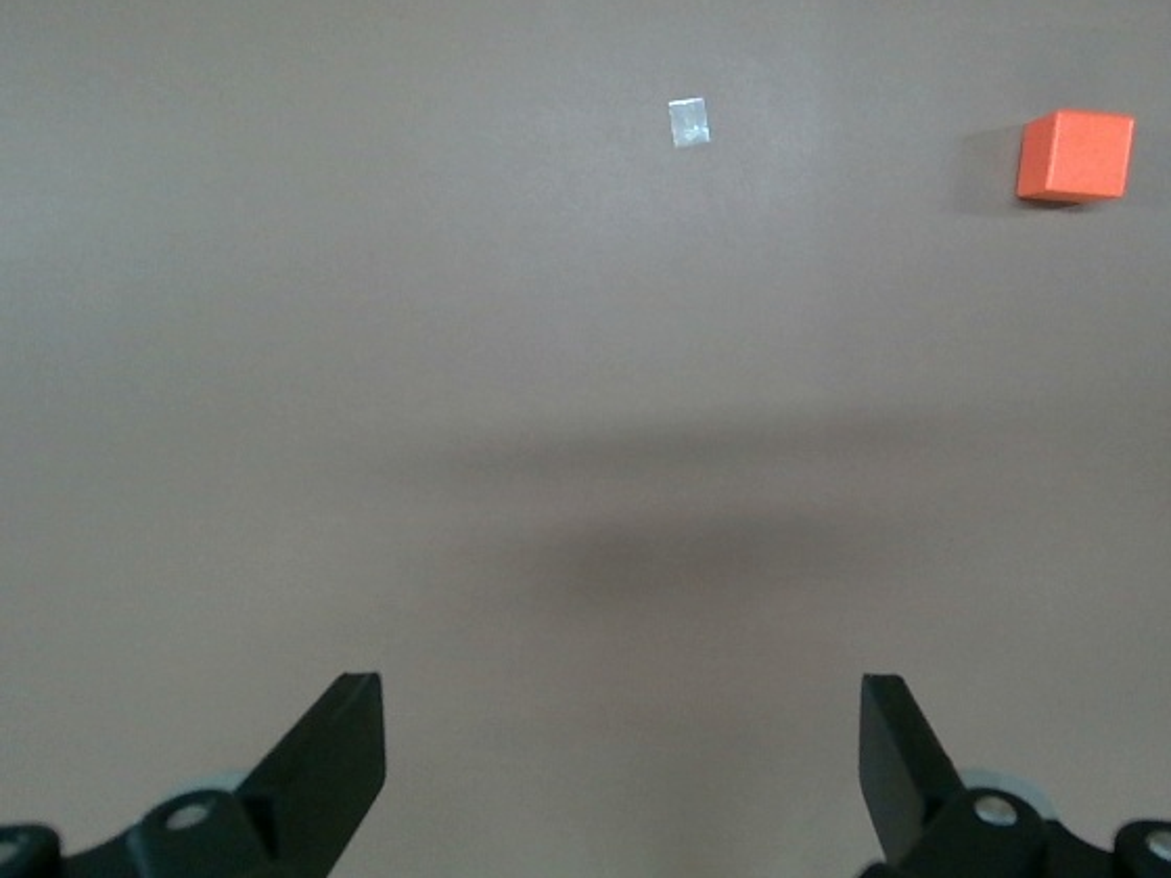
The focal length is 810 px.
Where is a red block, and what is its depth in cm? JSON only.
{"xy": [1075, 151], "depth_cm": 48.7}
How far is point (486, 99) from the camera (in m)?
0.53
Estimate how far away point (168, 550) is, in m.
0.58
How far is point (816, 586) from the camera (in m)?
0.58
